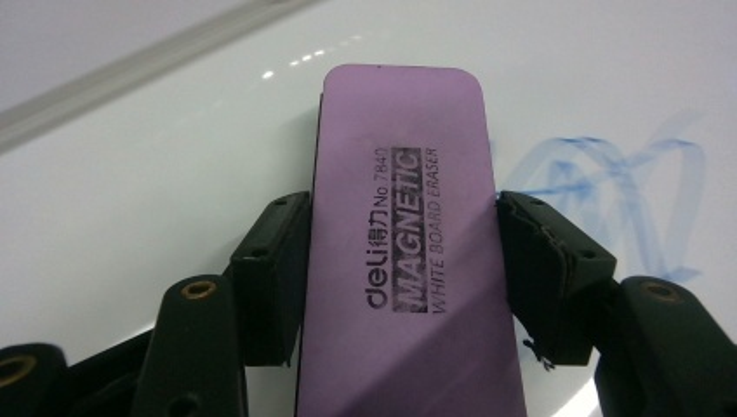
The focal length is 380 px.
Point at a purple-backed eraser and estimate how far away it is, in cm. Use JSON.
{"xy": [411, 346], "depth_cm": 7.8}
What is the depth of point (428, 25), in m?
0.168
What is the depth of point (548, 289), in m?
0.071
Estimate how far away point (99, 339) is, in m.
0.110
